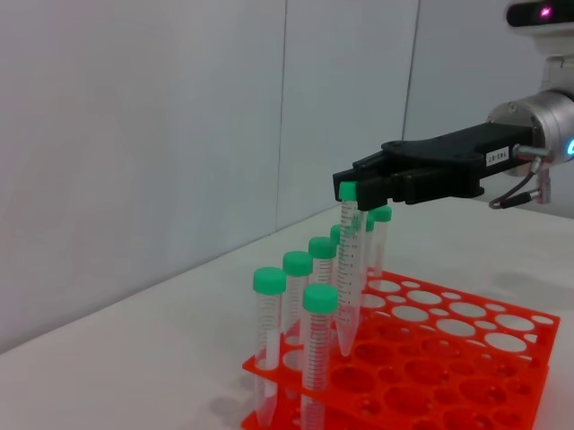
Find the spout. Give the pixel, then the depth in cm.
I can't tell, because I don't see any spout.

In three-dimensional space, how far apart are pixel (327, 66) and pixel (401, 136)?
29.6 cm

